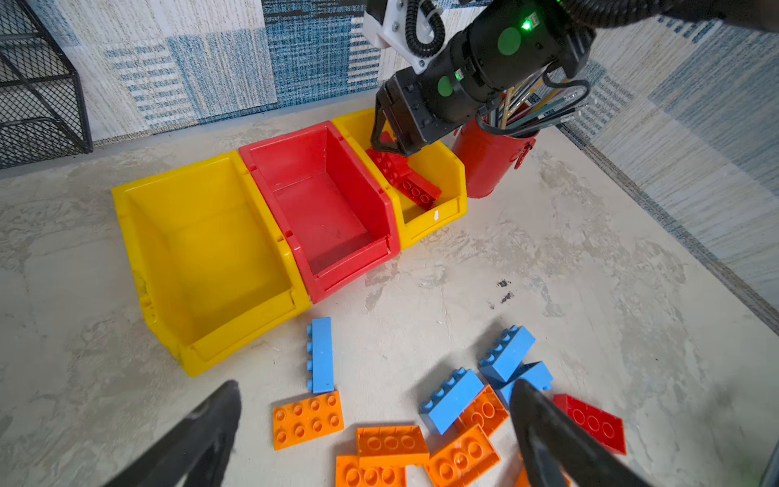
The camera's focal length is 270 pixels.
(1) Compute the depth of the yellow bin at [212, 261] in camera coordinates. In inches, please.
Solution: 12.7 in
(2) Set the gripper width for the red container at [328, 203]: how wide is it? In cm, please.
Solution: 11.6 cm
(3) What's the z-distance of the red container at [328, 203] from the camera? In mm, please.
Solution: 386 mm
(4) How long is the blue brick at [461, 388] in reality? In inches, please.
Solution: 2.7 in
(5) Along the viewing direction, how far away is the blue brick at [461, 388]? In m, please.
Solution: 0.272 m
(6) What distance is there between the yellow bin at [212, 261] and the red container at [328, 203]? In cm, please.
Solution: 15.7 cm
